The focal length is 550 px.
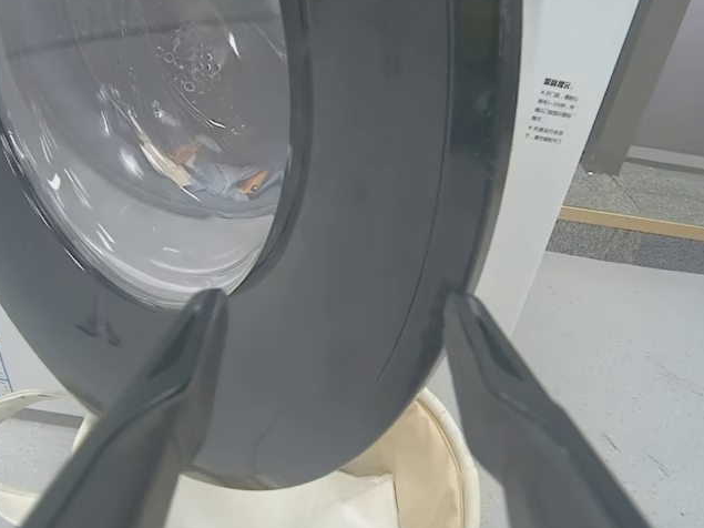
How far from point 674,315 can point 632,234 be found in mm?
211

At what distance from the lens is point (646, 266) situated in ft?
4.04

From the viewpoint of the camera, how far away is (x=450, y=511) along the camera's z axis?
40.9cm

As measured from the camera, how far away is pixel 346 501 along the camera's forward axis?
528 millimetres

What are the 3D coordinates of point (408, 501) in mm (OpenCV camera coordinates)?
(52, 216, 496)

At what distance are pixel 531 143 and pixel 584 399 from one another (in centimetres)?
55.4

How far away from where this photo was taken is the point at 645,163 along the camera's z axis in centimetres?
143.6

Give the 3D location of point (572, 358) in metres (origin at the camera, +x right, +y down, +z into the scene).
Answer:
(0.372, 0.161, 0.914)

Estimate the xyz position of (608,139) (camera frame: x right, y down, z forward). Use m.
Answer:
(0.651, -0.316, 1.356)

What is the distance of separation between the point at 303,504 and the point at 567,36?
46.5 centimetres

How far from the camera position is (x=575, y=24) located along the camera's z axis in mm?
373

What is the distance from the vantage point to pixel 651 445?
76.9 centimetres

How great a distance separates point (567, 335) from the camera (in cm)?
96.8

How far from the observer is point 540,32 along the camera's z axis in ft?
1.23

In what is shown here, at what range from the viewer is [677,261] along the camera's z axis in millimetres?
1217
